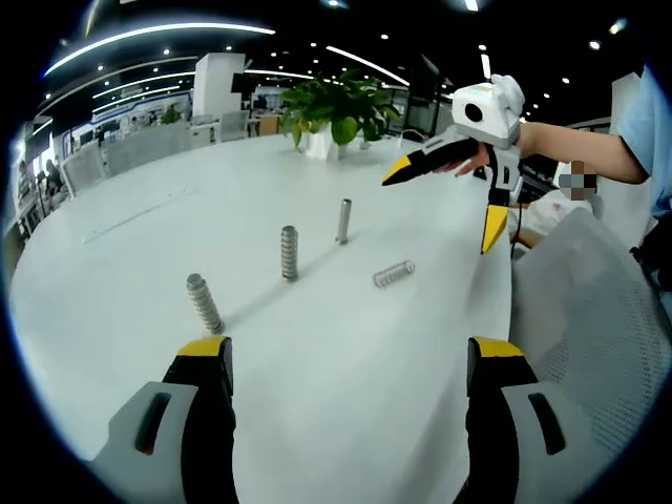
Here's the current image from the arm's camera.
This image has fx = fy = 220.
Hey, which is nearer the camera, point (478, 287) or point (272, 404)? point (272, 404)
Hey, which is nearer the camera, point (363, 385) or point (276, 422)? point (276, 422)
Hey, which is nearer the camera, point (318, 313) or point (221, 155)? point (318, 313)
